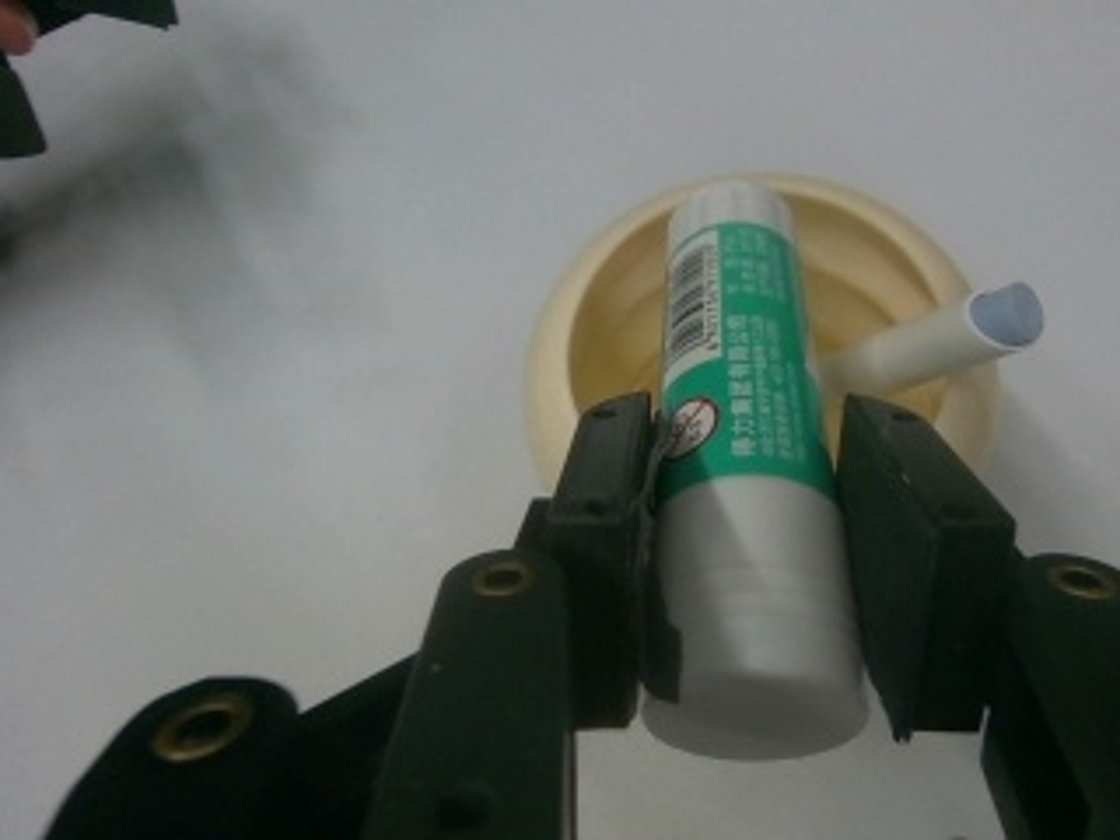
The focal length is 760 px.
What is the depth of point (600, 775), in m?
0.218
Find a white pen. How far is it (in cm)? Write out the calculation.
Location: (950, 341)
Edge pixels: (923, 317), (943, 377)
Size in pixels = sqrt((943 - 923)^2 + (377 - 317)^2) = 63 px
Real size ≈ 1.2 cm
Depth = focal length * real size / size in pixels = 760 * 1.2 / 63 = 14.5 cm
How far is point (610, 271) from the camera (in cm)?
17.2
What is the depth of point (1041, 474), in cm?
23.9
